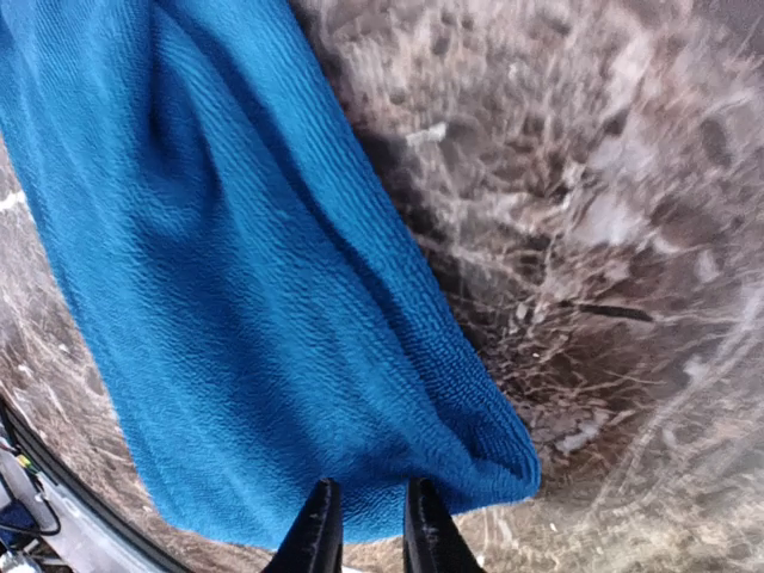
Relative to the gripper, how far over to the left or right is the blue towel at (271, 333)?
A: 2.4 centimeters to the right
B: 2.4 centimeters to the left
B
In this wrist-cam shot, should you move up or down to point straight at the blue towel at (271, 333)?
A: up
B: down
A
Suppose you drive the end effector forward by 5 centimeters. Would you still come up short of the blue towel at (271, 333)?
A: No
B: Yes
A
